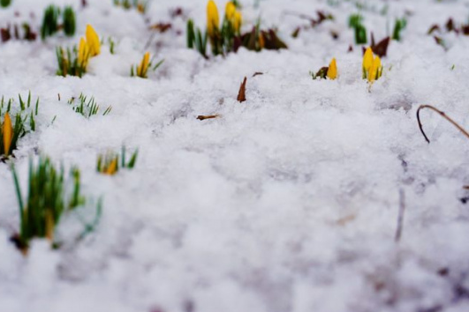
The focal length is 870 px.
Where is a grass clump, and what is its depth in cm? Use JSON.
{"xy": [45, 203], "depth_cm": 64.9}
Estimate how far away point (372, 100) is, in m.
0.87
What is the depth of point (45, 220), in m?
0.64
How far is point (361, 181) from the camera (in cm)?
72.1
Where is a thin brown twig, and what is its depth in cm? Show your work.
Pixel: (400, 216)
Opposite edges: (397, 242), (402, 189)
Apparent span = √((402 - 397)² + (242 - 189)²) = 53 px
Physical span ≈ 4.0 cm
Distance = focal length × physical span / apparent span = 870 × 4.0 / 53 = 65.7 cm
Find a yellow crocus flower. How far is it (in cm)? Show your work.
Pixel: (7, 133)
Opposite edges: (7, 113), (7, 155)
Apparent span = 155 - 113 = 42 px
Physical span ≈ 3.8 cm
Distance = focal length × physical span / apparent span = 870 × 3.8 / 42 = 78.7 cm
